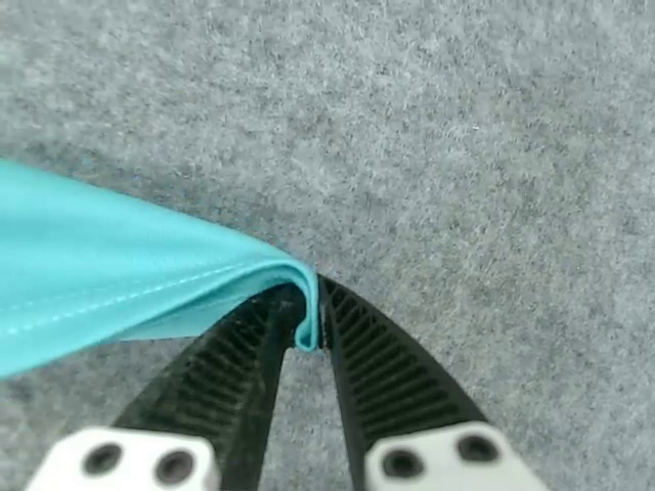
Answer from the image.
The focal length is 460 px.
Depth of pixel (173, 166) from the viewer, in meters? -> Depth: 0.146 meters.
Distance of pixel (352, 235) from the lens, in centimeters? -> It's 15.9 centimeters away.
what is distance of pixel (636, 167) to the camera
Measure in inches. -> That's 7.3 inches.
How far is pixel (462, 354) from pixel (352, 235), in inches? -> They're about 2.4 inches apart.
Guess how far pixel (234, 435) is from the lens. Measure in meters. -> The depth is 0.082 meters.
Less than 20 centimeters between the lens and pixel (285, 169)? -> yes
